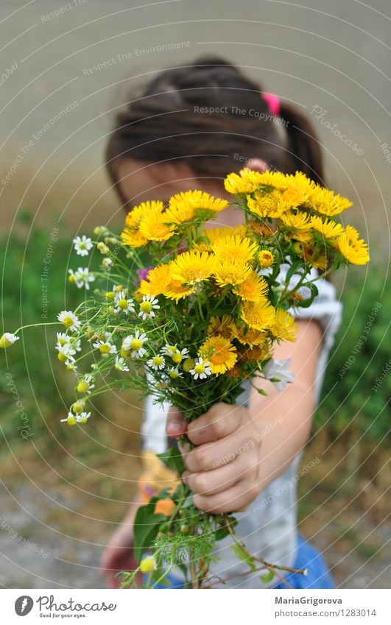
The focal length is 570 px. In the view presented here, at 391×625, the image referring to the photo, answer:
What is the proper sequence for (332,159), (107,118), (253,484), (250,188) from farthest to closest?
(332,159) → (107,118) → (253,484) → (250,188)

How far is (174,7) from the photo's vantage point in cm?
111

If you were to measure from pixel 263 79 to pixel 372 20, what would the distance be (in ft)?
0.77

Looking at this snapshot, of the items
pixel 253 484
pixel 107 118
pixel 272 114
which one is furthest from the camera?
pixel 107 118

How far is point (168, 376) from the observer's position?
40 centimetres

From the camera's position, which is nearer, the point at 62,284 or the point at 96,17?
the point at 96,17

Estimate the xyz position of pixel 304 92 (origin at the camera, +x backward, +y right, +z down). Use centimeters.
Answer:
(-119, 23, -46)

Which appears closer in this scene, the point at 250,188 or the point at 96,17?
the point at 250,188

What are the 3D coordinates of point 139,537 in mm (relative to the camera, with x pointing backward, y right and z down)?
(-473, -47, 187)

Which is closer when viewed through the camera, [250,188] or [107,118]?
[250,188]

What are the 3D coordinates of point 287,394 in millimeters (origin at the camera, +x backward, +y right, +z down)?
(-610, 99, 88)

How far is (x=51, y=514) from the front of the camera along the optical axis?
1329 millimetres

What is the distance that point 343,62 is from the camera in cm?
129

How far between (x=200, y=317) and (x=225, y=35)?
87cm

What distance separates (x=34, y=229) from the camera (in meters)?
1.60

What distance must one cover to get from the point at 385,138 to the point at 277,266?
106 cm

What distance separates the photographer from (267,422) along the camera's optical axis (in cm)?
56

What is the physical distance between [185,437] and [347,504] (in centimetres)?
100

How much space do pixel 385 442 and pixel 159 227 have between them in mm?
1143

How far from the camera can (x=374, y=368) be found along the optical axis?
1.35 metres

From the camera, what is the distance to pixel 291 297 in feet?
1.36

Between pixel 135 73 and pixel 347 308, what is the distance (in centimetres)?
77

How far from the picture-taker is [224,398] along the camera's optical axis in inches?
17.1
